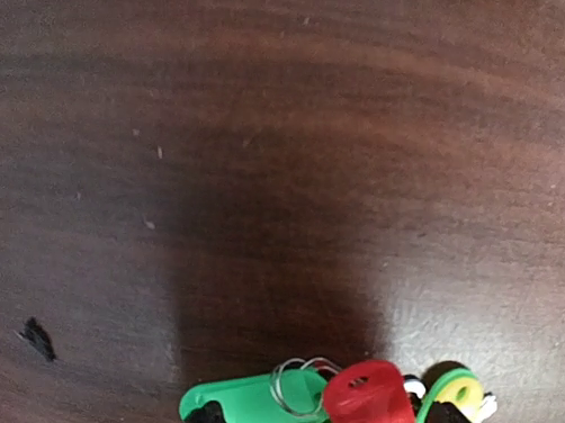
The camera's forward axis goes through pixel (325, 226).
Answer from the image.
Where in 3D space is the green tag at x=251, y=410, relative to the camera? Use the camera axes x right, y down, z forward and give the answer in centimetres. (-2.2, 5.5, 10.3)
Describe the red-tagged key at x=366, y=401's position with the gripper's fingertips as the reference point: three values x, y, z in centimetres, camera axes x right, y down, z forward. (1.0, -0.6, -0.1)
